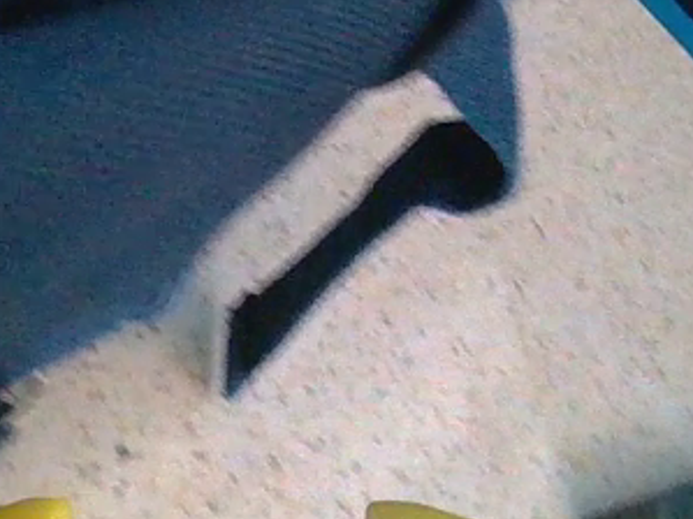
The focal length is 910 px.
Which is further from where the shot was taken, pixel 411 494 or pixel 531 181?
pixel 531 181

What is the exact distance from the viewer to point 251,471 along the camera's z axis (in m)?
0.232

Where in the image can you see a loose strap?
(334, 253)

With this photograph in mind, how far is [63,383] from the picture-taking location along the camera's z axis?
213 millimetres

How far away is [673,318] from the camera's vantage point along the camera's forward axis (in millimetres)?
369

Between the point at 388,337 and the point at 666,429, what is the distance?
117 mm

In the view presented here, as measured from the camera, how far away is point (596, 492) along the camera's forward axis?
0.985 feet

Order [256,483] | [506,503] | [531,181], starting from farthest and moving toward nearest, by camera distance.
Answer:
[531,181] → [506,503] → [256,483]

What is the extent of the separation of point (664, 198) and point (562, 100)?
0.198ft

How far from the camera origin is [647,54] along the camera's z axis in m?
0.468

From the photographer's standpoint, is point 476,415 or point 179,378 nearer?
point 179,378

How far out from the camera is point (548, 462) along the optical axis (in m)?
0.294

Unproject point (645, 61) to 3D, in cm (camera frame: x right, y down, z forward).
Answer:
(14.5, -9.8, 46.4)

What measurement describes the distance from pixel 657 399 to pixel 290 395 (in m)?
0.154

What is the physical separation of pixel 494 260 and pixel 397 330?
59 mm

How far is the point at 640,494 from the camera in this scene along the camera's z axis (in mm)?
312

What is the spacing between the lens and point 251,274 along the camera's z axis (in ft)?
0.855

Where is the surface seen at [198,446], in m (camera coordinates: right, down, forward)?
(-0.038, 0.047, 0.226)
